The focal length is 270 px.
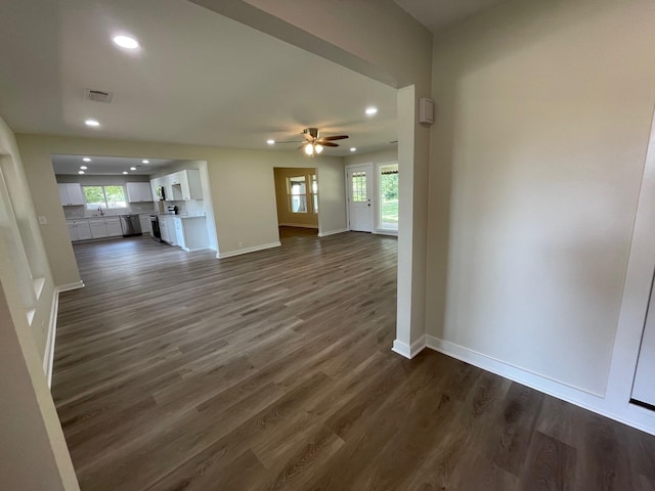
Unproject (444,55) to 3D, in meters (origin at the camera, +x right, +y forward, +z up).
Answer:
(0.85, 1.94, 1.38)

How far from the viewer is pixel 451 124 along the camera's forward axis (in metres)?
1.97

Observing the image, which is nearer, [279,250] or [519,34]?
[519,34]

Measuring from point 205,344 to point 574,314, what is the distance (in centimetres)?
293

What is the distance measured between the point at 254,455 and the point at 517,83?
270cm

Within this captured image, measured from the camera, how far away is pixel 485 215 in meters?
1.93

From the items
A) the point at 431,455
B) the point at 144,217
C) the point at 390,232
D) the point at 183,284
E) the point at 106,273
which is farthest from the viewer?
the point at 144,217

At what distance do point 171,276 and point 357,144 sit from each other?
4.88m

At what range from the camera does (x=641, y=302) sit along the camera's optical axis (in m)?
1.46

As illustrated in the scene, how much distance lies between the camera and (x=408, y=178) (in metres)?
2.02

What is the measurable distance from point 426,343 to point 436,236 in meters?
0.99

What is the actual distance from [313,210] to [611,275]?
29.6 feet

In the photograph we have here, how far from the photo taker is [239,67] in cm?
224

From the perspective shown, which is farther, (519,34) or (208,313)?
(208,313)

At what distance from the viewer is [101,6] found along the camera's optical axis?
58.3 inches

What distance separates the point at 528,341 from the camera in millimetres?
1879

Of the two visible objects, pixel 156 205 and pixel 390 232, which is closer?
pixel 390 232

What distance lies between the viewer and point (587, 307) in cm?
162

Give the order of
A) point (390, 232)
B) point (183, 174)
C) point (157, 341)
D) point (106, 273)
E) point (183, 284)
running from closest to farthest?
point (157, 341) < point (183, 284) < point (106, 273) < point (183, 174) < point (390, 232)

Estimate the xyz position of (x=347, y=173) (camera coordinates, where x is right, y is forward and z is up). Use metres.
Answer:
(0.64, 8.64, 2.32)

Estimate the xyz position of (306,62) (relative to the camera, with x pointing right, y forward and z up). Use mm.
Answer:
(-172, 2203, 1500)

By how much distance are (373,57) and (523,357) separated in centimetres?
223

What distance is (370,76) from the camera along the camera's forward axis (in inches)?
67.4
